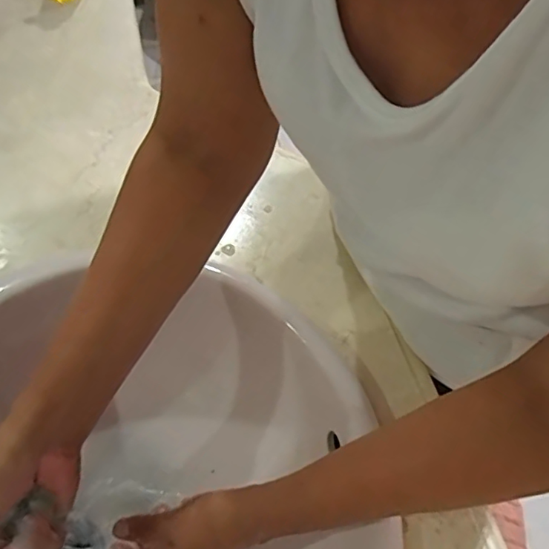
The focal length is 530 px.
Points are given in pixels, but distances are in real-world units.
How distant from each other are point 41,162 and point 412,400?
483 mm

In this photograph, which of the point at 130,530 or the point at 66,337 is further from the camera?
the point at 130,530

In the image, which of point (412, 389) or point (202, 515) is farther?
point (412, 389)

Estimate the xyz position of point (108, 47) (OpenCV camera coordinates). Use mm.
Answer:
(-234, -324, 753)

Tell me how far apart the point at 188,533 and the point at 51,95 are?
0.564m

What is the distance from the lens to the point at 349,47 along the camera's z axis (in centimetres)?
20.8

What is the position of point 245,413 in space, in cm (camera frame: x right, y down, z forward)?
(-2.7, 13.7, 53.0)

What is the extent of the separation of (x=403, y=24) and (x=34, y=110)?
61.1cm

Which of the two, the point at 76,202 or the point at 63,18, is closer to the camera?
the point at 76,202

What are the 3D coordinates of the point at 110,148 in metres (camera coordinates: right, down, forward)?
(-0.194, -0.150, 0.632)

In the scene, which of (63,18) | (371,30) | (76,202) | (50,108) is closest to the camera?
(371,30)

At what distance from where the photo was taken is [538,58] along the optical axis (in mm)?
146

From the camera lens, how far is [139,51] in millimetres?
745

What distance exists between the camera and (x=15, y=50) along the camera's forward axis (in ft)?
2.459

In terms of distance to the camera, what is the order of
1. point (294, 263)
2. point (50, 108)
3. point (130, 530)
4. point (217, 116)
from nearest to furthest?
1. point (217, 116)
2. point (130, 530)
3. point (294, 263)
4. point (50, 108)

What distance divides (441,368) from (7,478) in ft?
1.106

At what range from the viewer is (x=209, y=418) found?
54.2 cm

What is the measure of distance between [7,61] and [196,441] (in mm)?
577

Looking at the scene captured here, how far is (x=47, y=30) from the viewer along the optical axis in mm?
774

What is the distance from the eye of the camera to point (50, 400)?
373 millimetres

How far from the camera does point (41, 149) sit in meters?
0.630

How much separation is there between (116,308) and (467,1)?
294mm

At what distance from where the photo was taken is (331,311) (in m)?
0.495
